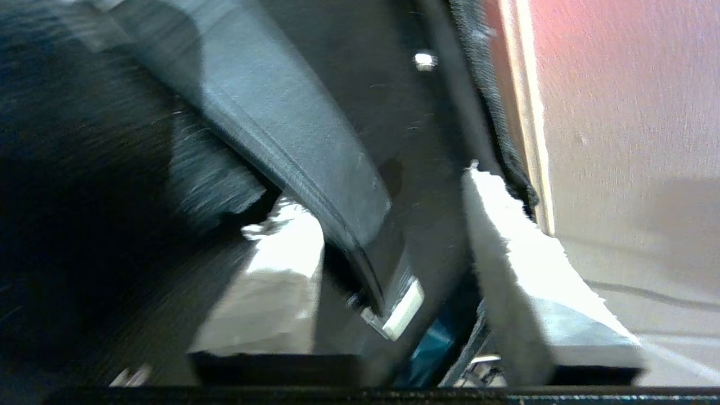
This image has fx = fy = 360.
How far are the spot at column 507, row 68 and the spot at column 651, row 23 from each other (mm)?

About 126 mm apart.

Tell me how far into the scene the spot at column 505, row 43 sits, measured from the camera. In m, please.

Around 0.374 m.

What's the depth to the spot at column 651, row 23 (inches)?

I'd estimate 11.3 in.

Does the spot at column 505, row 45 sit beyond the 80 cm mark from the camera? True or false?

false

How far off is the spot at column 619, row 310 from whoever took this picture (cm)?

Maybe 56.0 cm.

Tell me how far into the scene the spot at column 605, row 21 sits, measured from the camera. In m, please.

It's 0.307 m away.

